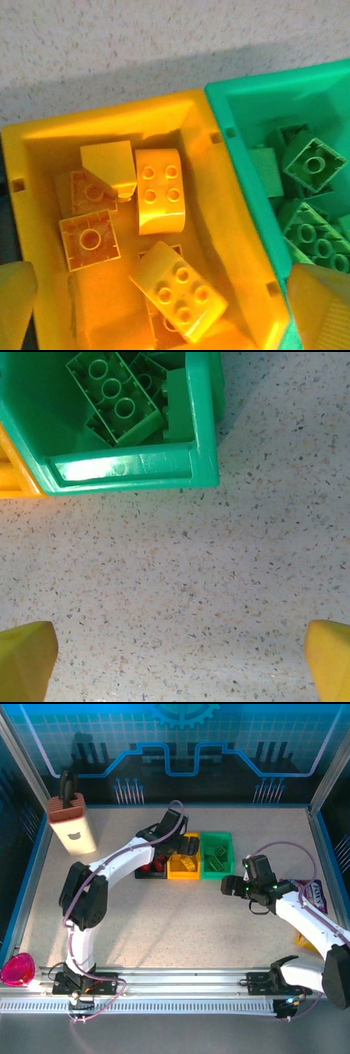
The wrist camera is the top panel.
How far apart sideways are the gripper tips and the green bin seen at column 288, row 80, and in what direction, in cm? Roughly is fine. It's 8 centimetres to the right.
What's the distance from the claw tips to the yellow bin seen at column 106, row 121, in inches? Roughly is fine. My estimate: 4 inches.
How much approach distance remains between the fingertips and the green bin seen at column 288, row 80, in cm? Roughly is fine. Looks like 13 centimetres.
